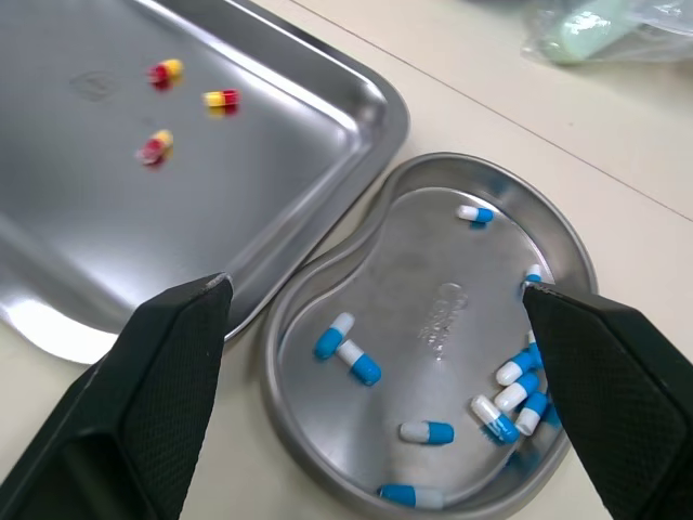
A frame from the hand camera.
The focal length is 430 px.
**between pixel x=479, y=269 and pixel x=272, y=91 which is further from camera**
pixel x=272, y=91

